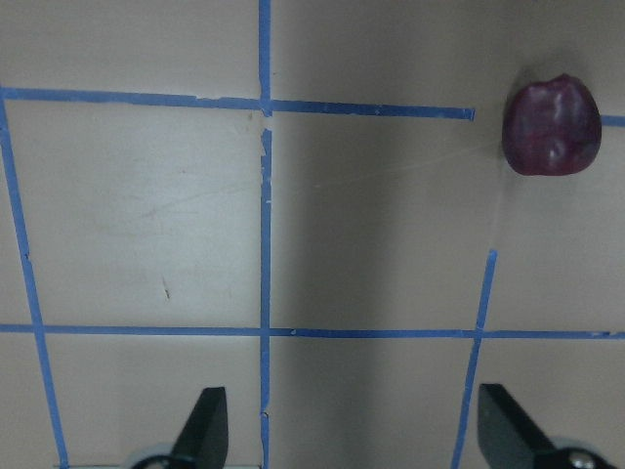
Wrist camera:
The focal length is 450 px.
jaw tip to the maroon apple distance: 33.5 centimetres
